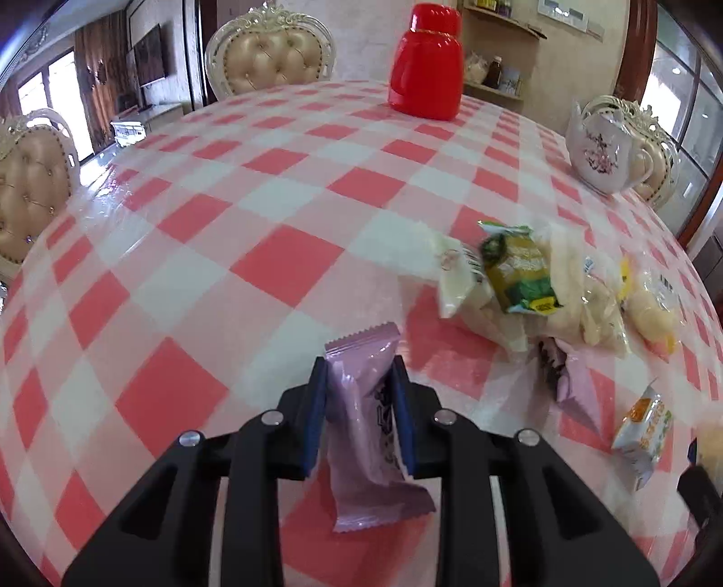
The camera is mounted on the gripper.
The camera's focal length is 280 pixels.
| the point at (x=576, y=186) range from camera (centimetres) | 33.0 |
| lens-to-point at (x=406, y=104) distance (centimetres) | 39.7 |
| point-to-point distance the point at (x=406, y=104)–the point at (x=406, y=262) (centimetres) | 38.4 |
